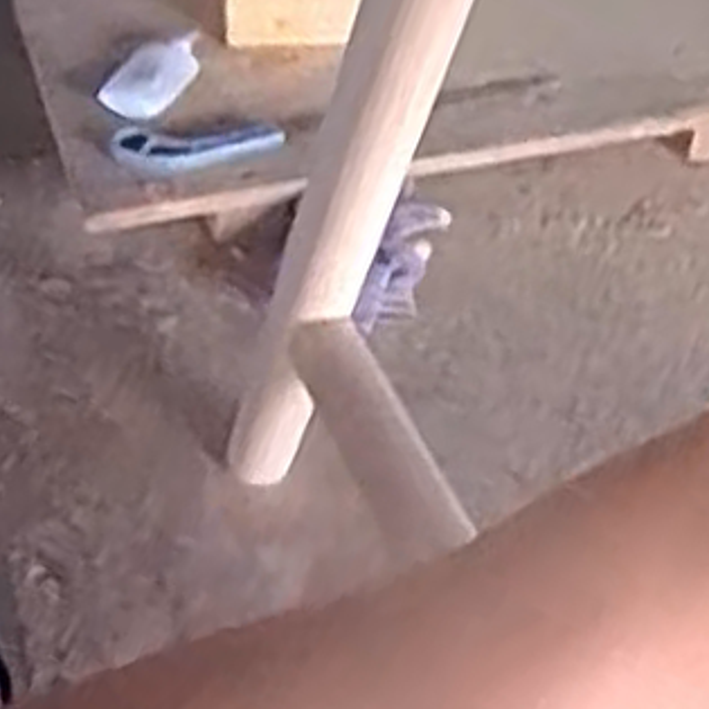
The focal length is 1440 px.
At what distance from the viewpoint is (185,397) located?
34.01 inches

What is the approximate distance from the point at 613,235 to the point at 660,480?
2.625ft

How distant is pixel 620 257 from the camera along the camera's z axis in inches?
38.48

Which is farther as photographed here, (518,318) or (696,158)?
(696,158)

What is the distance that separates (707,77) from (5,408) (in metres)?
0.565

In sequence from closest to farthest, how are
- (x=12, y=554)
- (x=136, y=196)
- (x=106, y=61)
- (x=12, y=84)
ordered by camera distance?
1. (x=12, y=554)
2. (x=136, y=196)
3. (x=106, y=61)
4. (x=12, y=84)

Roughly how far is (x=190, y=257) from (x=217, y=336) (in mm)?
73

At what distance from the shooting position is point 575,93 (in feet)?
3.389

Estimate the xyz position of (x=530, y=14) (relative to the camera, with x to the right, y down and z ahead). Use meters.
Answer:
(0.134, -0.260, 1.099)

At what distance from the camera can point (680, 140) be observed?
41.94 inches

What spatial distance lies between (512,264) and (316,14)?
0.766 ft

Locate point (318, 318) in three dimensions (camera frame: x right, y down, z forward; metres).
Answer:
(-0.018, -0.018, 0.698)

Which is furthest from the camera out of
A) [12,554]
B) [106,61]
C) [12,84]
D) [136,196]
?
[12,84]

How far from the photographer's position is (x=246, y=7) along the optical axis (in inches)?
40.22

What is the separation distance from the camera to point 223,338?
2.979ft

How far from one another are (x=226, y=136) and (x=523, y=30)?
0.265 metres

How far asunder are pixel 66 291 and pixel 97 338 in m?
0.047

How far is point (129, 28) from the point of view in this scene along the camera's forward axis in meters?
1.038

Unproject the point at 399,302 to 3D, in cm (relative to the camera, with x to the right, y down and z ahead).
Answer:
(2.9, -3.4, 93.6)

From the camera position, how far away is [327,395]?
2.292 feet

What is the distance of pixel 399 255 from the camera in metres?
0.945

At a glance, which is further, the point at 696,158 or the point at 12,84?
the point at 12,84

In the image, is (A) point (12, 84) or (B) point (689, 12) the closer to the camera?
(B) point (689, 12)
